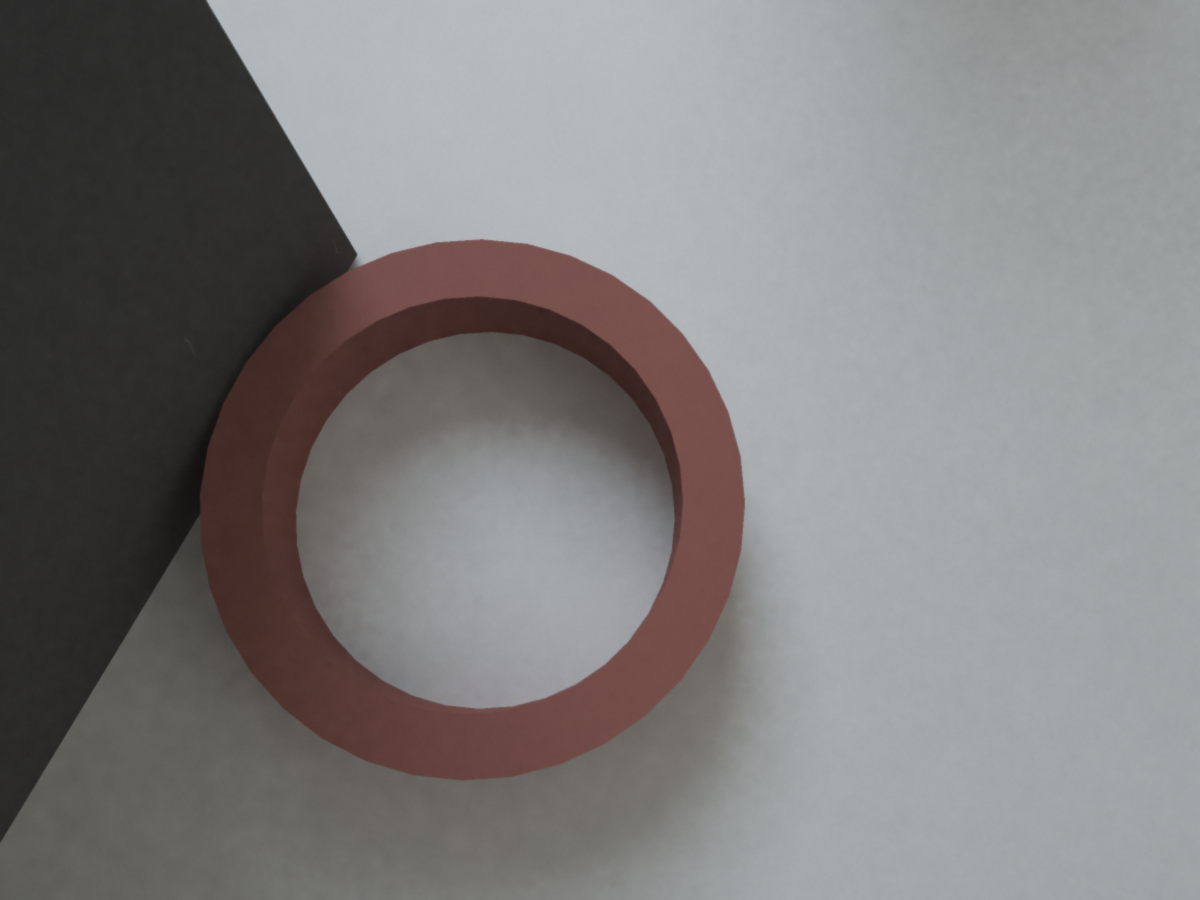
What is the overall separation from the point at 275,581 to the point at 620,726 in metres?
0.066

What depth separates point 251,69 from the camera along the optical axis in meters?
0.251

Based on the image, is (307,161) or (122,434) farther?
(307,161)

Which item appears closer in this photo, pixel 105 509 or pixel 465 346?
pixel 105 509

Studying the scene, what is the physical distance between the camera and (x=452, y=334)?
23.9 centimetres

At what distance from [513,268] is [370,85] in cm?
6.4

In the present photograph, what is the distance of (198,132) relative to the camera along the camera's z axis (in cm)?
16.3

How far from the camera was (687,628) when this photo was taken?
8.10 inches

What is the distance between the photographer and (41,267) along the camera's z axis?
14.5 centimetres

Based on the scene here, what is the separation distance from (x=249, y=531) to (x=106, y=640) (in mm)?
40

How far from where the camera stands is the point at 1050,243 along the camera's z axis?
24.4cm

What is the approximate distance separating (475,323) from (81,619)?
0.299 feet

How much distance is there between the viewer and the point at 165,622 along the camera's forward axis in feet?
0.754

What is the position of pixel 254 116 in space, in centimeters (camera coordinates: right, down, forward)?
(-5.2, -5.0, 17.5)

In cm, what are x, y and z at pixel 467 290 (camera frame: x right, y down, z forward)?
(-2.5, -3.0, 21.7)

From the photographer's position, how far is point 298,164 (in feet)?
0.647

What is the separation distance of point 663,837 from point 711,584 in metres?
0.053

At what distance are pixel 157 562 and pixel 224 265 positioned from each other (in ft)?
0.221

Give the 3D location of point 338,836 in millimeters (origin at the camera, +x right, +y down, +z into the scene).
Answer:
(-50, 74, 223)

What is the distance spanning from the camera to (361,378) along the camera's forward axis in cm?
23.7
